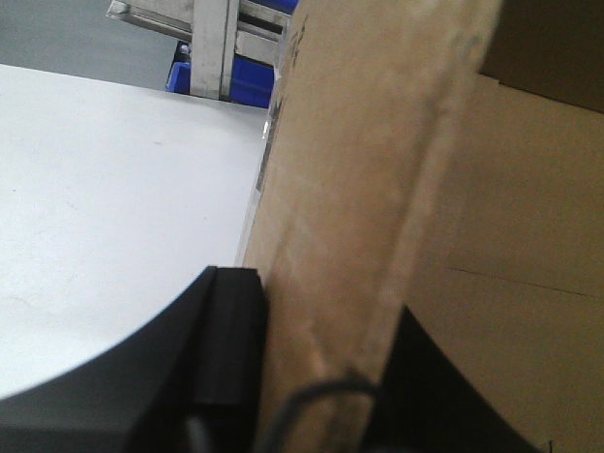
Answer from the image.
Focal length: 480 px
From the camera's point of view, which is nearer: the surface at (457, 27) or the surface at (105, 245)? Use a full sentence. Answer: The surface at (457, 27) and the surface at (105, 245) differ in depth, and the closer of them is the surface at (457, 27).
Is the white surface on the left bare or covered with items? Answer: Mostly bare
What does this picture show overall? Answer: A close-up of brown cardboard beside a plain white surface, with dark, blurry gripper parts at the bottom and grey metal framing and something blue at the top.
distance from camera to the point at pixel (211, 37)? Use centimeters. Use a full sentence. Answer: The distance from the camera to the point at pixel (211, 37) is 71.8 cm.
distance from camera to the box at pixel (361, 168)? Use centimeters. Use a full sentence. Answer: The distance from the camera to the box at pixel (361, 168) is 7.1 cm.
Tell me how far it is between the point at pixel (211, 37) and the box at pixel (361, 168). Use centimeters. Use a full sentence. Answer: The straight-line distance between the point at pixel (211, 37) and the box at pixel (361, 168) is 72.1 cm.
